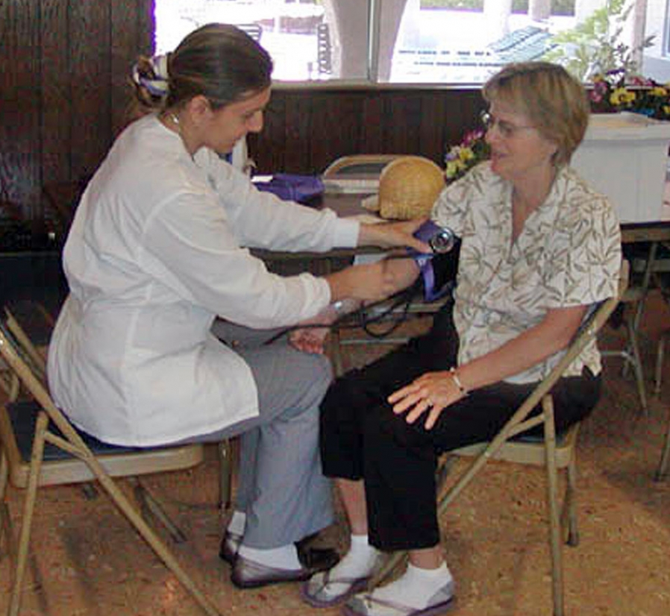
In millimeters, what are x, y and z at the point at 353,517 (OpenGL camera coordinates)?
(42, -480, -2895)

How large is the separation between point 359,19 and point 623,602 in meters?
3.37

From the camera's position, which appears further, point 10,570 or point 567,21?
point 567,21

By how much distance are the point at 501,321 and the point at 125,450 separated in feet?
2.89

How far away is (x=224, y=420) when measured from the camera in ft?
8.65

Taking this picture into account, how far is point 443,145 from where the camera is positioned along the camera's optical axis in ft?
18.9

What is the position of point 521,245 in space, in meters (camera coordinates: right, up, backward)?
(0.41, 0.14, -2.81)

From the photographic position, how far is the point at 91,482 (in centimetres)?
336

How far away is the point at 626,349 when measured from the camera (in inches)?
176

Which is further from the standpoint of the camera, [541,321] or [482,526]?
[482,526]

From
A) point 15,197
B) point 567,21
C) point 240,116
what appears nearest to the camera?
point 240,116

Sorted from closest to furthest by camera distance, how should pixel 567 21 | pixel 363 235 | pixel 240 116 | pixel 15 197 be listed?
pixel 240 116
pixel 363 235
pixel 15 197
pixel 567 21

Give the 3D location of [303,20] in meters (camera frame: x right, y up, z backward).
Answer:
(-0.14, 1.27, -5.59)

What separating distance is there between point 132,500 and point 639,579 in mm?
1285

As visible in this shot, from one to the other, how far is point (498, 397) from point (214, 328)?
2.71 feet

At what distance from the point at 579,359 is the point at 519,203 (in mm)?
373

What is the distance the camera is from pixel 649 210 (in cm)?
357

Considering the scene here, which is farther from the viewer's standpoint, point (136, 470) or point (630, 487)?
point (630, 487)

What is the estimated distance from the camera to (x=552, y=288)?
267cm

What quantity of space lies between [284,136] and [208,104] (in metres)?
3.01

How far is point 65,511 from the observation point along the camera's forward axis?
3.33 m

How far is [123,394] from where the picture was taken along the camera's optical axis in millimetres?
2545

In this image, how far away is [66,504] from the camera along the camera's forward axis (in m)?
3.37
